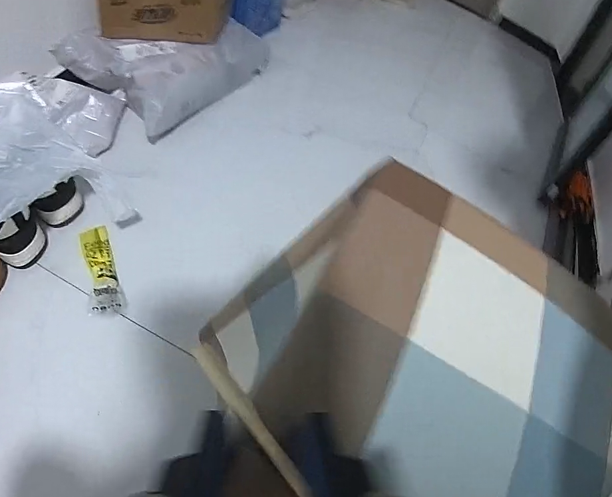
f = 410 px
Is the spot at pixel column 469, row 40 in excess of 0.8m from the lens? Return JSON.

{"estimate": true}

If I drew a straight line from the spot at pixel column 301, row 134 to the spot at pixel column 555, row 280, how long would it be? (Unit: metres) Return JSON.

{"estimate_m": 0.713}

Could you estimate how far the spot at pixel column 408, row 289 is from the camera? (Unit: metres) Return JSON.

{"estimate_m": 0.152}

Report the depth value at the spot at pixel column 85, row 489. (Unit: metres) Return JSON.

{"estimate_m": 0.391}

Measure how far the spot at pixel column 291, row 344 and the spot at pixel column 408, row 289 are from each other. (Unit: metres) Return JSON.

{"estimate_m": 0.051}

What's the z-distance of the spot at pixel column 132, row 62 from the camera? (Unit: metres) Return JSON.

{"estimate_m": 0.702}

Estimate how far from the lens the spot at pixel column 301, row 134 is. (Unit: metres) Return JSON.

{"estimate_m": 0.834}

